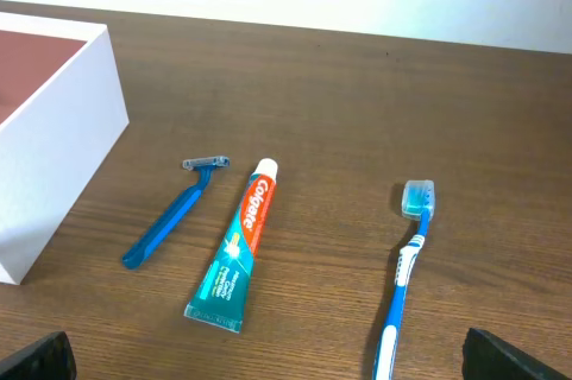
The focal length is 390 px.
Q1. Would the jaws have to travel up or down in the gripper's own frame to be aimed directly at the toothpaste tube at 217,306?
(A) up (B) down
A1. B

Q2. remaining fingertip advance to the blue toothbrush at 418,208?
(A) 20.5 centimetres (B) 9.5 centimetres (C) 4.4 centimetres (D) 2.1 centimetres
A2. A

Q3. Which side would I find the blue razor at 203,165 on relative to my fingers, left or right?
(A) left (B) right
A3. A

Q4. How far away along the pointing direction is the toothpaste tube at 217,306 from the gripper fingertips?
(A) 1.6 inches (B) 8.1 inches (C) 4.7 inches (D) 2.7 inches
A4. C

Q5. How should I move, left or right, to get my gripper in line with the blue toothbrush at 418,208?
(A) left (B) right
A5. B

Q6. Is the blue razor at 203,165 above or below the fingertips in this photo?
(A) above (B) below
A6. A

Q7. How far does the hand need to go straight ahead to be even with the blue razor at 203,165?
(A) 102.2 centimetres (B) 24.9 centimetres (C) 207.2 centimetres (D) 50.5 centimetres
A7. B

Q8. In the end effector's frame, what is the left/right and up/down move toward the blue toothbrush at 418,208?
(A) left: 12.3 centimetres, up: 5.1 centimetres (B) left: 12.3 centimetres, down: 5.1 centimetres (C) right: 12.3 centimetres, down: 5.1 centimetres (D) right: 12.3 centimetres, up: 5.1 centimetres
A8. C

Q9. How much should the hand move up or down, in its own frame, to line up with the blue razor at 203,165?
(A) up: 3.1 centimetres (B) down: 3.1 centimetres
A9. B

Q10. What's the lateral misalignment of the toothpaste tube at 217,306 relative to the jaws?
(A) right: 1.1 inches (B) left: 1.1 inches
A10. B

